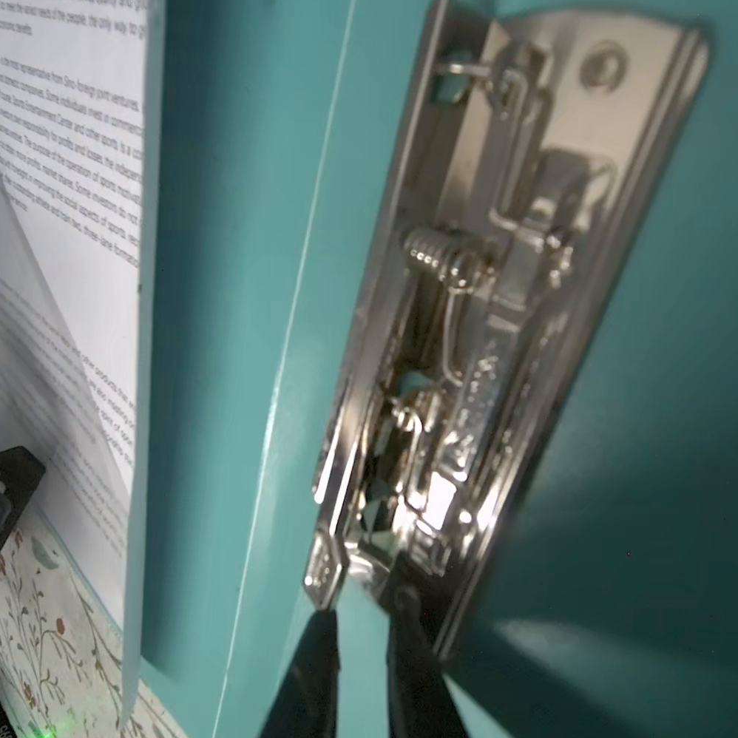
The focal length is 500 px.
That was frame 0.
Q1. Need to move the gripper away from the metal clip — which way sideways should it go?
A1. left

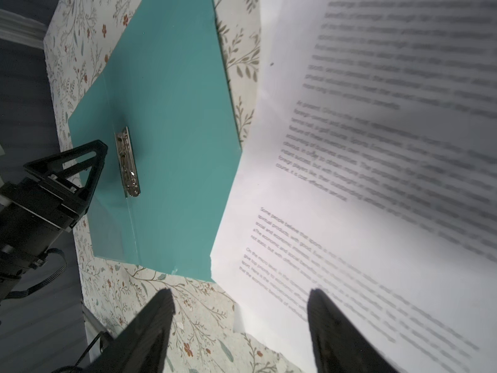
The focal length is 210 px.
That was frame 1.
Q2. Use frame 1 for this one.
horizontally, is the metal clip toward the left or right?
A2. left

